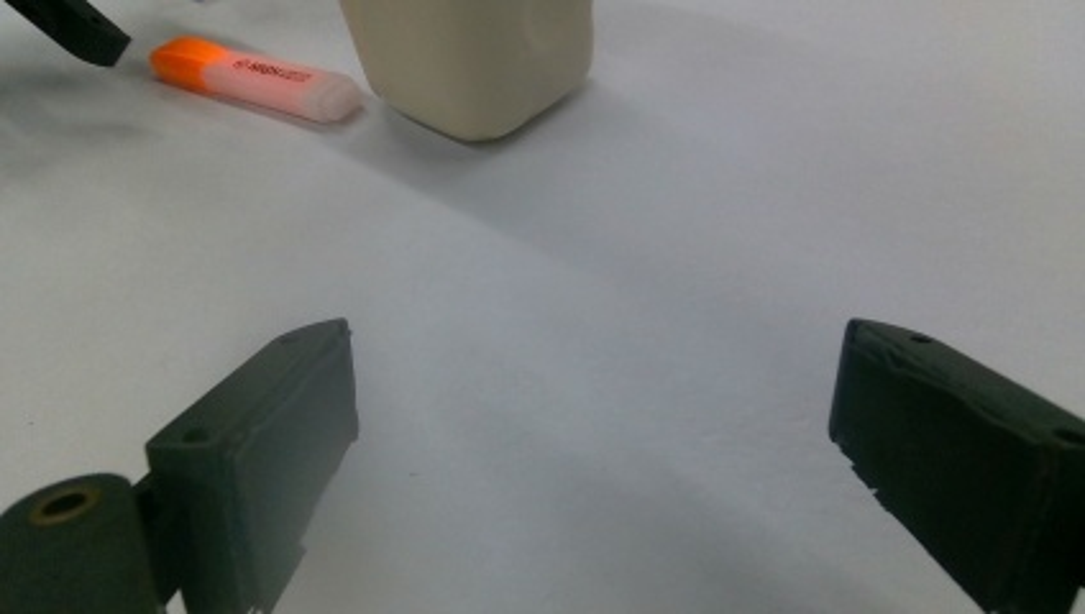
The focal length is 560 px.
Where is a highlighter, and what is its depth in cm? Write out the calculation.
Pixel: (257, 80)
Endpoints: (248, 103), (261, 56)
Apparent size = sqrt((261 - 248)**2 + (103 - 56)**2) = 49 px
Real size ~ 2.2 cm
Distance from the camera = focal length * real size / apparent size = 560 * 2.2 / 49 = 25.1 cm
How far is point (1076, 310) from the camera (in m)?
0.16
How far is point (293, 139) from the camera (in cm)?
23.9
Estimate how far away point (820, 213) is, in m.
0.19
